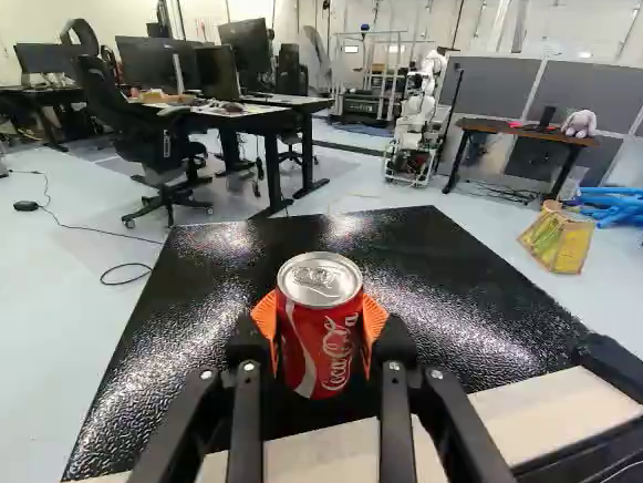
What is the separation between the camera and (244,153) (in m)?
3.728

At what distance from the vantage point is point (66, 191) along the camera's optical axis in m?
2.514

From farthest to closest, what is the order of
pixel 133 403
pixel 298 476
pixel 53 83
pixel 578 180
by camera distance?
pixel 53 83 → pixel 578 180 → pixel 133 403 → pixel 298 476

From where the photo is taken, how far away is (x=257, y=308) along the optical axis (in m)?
0.172

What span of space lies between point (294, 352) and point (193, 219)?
7.275ft

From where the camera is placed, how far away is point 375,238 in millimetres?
407

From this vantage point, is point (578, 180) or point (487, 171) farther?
point (487, 171)

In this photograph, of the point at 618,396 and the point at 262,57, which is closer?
the point at 618,396

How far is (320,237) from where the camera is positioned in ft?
1.329

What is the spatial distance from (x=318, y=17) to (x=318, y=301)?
8160 mm

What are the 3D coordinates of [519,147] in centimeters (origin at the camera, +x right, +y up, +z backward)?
(200.9, 94.5, -273.8)

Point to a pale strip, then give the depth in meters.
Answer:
(553, 410), 0.194 meters

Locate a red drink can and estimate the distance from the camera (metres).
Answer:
[319, 342], 0.157 metres

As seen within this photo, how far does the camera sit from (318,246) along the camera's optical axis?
1.259 ft

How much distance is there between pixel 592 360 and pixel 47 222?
2.993m

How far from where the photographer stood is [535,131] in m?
2.243

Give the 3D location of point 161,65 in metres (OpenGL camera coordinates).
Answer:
(-1.254, 1.366, -2.124)

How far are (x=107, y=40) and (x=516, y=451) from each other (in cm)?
622.9

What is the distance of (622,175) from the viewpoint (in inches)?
101.12
